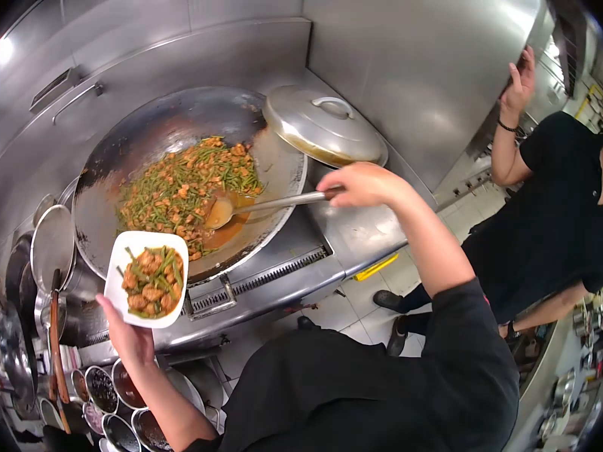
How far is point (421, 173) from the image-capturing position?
696mm

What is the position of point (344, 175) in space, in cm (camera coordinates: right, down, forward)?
(6.8, -8.0, 35.8)

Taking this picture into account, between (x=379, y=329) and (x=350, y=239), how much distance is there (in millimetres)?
982

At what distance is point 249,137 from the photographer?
0.732 meters

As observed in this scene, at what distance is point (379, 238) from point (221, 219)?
524mm

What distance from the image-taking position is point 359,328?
4.662 ft

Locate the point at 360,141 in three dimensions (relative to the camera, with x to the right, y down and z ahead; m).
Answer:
(0.174, -0.248, 0.635)

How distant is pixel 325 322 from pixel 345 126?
48.33 inches

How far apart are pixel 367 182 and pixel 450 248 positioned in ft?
0.531

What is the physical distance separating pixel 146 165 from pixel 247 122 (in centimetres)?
39.5

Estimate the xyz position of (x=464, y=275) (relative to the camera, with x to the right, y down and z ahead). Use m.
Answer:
(0.256, 0.077, 0.292)

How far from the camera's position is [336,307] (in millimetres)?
1471

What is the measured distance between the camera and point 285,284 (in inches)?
27.06

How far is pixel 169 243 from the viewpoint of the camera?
33.2 cm

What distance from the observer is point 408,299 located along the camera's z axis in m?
1.430

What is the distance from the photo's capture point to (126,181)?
61.8cm

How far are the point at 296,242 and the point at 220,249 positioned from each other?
0.306m

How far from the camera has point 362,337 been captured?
1393mm
